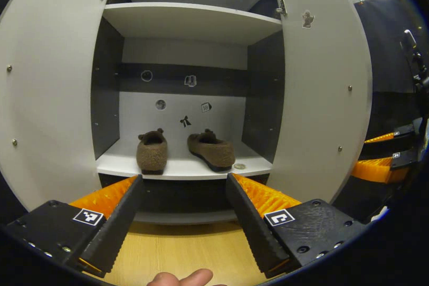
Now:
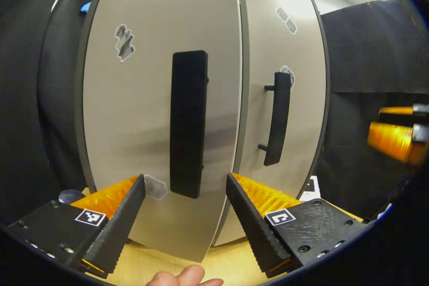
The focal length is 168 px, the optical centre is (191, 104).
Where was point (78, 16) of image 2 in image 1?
hidden
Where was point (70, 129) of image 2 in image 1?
hidden
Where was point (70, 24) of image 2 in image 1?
hidden
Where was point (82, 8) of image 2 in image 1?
hidden
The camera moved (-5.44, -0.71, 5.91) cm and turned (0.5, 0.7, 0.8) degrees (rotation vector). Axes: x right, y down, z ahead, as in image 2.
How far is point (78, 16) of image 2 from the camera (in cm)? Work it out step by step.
Match in image 1: hidden, so can't triangulate
Depth ~ 59.6 cm
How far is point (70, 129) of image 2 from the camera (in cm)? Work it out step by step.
Match in image 1: hidden, so can't triangulate
Depth ~ 62.7 cm
